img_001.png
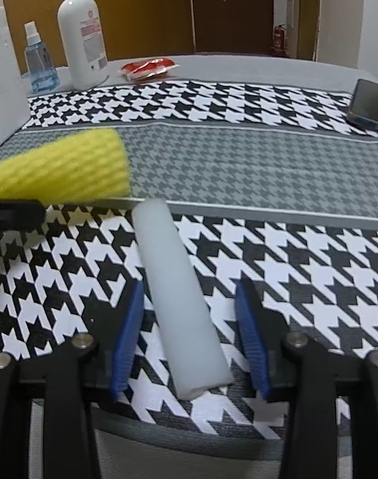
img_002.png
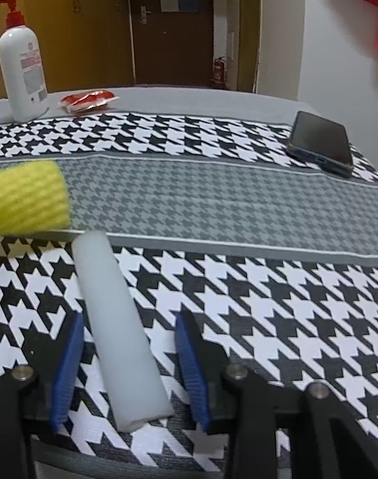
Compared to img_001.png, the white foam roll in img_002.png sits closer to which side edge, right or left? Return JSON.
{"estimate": "left"}
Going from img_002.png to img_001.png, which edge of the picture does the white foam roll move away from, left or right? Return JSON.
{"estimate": "left"}
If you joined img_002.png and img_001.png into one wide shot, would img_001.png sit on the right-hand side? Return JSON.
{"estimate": "no"}
